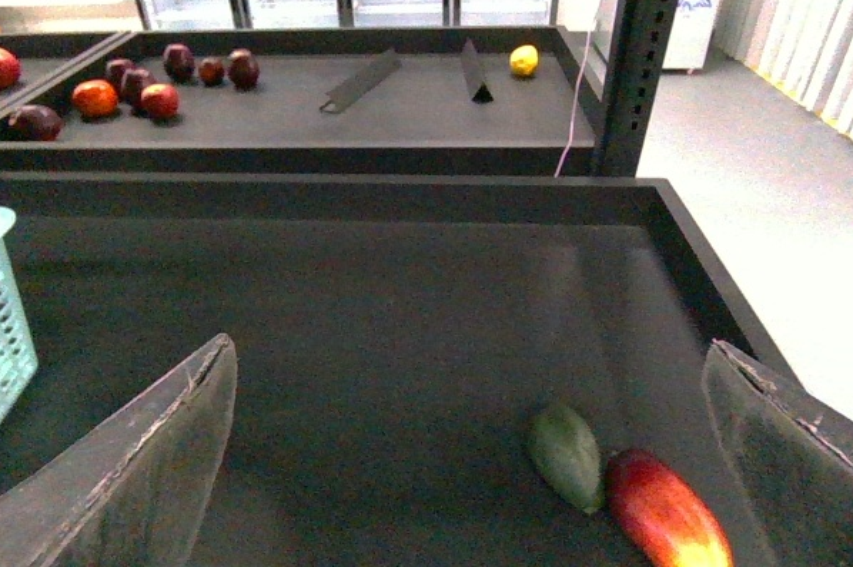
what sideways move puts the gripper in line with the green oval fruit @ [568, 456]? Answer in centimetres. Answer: 11.5 to the right
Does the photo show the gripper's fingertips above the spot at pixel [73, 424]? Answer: yes
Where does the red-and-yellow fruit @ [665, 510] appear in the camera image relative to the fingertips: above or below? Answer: below
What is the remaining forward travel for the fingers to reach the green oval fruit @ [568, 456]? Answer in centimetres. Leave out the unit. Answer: 24.5
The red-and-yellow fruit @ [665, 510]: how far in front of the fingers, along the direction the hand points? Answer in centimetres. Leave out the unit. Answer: 19.2
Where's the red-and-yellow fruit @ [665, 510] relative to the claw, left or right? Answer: right
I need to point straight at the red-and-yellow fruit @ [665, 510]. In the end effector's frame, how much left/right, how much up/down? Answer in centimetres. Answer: 17.8 to the right and 33.3 down
